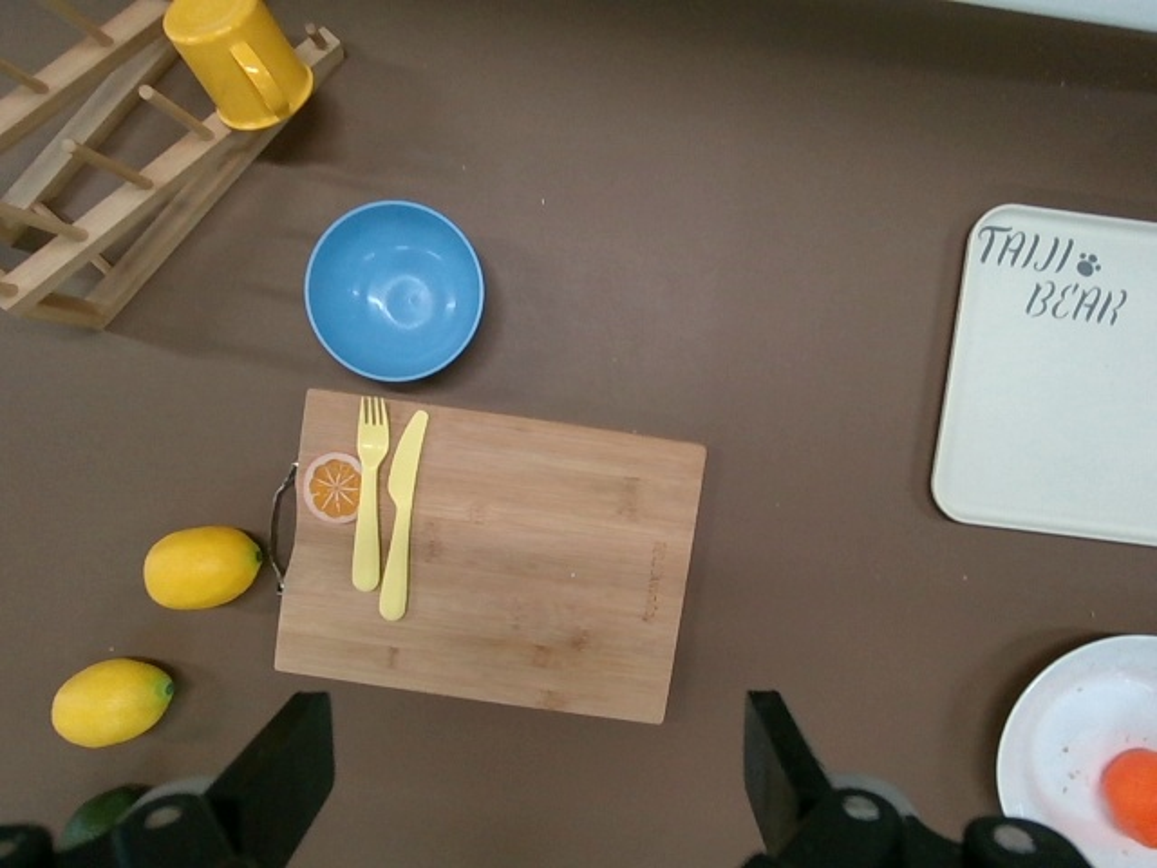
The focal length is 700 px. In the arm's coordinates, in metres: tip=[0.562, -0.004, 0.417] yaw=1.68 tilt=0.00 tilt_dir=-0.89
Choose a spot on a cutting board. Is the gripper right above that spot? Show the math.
Cutting board: at (555, 528)
Going straight down, the gripper lands at: (573, 473)
Gap right in the image ≈ -0.015 m
Gap up in the image ≈ -0.046 m
Image right, in the arm's axes = (cos(yaw), sin(yaw)) = (cos(1.68), sin(1.68)) = (-0.109, 0.994)
Image up, in the arm's axes = (-sin(yaw), cos(yaw)) = (-0.994, -0.109)
Move = gap right * image right + gap up * image up = -0.015 * (-0.109, 0.994) + (-0.046) * (-0.994, -0.109) = (0.047, -0.010) m
New position = tip + move = (0.562, -0.004) + (0.047, -0.010) = (0.609, -0.014) m
Length of the move = sqrt(0.047^2 + (-0.010)^2) = 0.048 m
Lined up (within 0.02 m)? 0.048 >= 0.02, so no
